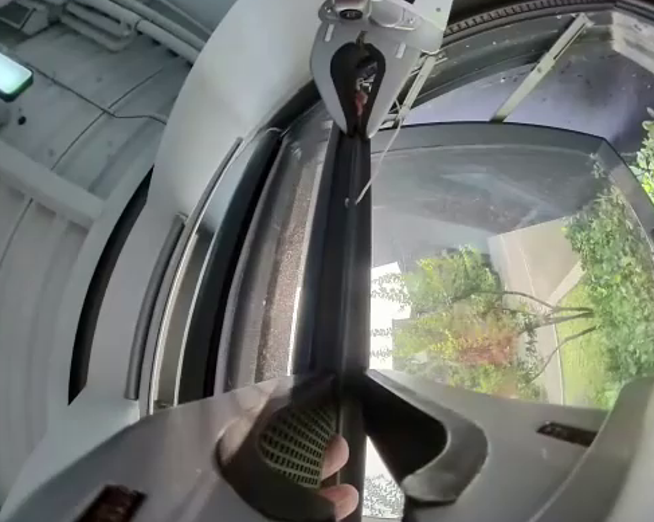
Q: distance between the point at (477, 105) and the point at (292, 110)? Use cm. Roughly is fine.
40 centimeters
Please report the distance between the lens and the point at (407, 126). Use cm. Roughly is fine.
36 centimeters
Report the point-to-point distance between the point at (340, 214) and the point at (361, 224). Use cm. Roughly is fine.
2 centimeters
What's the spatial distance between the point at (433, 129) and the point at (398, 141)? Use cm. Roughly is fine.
8 centimeters
